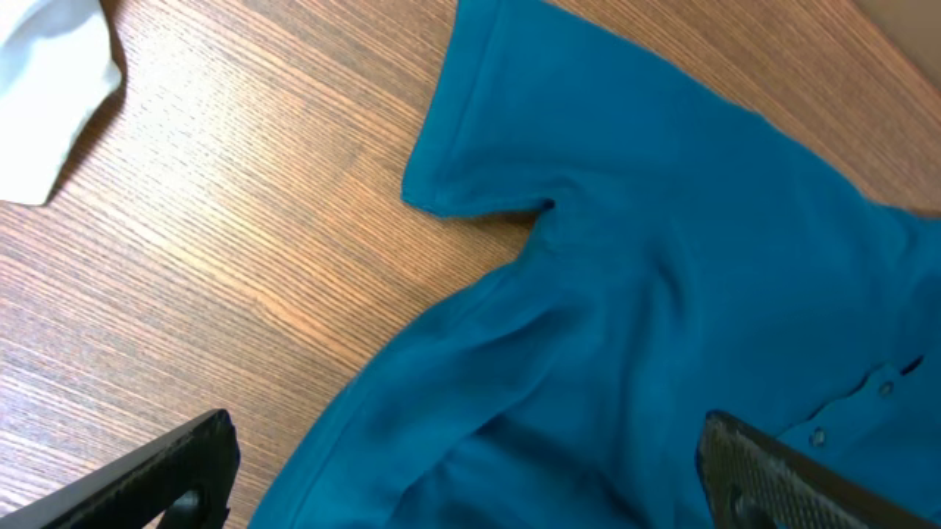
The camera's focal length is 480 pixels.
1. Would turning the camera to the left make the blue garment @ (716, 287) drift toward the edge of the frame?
Yes
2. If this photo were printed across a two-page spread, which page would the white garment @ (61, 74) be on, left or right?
Left
